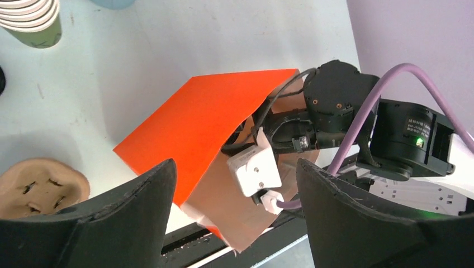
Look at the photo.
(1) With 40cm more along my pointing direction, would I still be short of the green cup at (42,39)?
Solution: no
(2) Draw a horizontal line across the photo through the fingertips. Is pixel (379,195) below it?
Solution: yes
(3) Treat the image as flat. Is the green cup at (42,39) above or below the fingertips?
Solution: above
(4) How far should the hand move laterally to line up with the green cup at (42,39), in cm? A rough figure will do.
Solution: 30cm to the left
